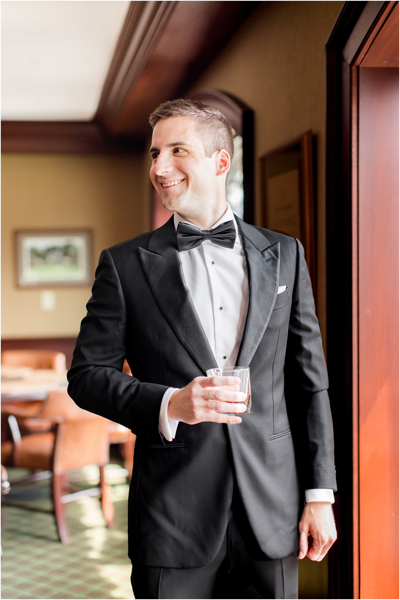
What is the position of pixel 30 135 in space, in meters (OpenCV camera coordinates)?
(-2.21, -2.14, 6.84)

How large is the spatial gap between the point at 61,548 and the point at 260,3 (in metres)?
3.76

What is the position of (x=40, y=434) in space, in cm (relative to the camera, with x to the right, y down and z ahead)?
(-128, 108, 422)

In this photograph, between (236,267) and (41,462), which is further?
(41,462)

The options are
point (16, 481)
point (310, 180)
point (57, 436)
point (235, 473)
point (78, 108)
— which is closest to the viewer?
point (235, 473)

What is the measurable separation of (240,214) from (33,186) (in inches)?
153

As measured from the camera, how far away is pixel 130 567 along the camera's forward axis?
3371 millimetres

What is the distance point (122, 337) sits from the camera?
1.39 metres

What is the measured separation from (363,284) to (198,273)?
82 cm

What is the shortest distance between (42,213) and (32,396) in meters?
3.42

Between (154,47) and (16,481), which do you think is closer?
(154,47)

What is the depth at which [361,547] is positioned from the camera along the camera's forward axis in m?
1.98

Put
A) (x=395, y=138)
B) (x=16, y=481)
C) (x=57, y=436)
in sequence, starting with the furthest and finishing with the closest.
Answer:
(x=16, y=481) > (x=57, y=436) > (x=395, y=138)

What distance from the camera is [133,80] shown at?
4.76m

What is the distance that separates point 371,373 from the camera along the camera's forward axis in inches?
79.2

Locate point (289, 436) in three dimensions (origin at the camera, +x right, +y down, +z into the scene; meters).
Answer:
(0.25, 0.38, 1.46)

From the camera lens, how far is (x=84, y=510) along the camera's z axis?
14.2 ft

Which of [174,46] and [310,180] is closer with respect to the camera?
[310,180]

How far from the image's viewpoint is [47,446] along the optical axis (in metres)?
3.95

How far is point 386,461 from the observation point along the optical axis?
2.03 meters

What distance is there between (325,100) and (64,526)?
3.29 meters

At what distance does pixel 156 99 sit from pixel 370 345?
4034 millimetres

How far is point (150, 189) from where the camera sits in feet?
21.2
